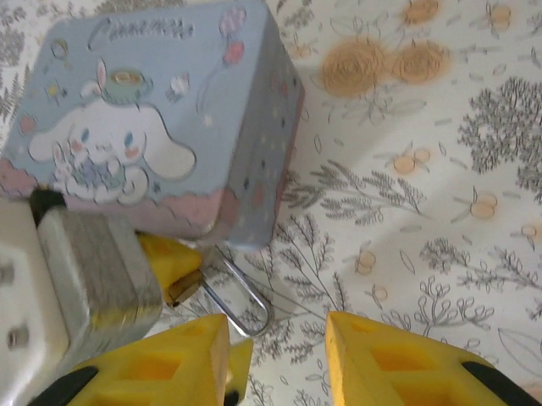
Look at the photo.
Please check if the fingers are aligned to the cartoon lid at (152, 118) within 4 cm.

no

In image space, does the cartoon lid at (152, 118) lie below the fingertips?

no

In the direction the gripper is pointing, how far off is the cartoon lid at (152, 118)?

10.7 cm

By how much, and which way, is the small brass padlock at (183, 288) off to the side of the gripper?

5.8 cm to the left

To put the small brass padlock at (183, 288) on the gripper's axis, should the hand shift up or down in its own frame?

down

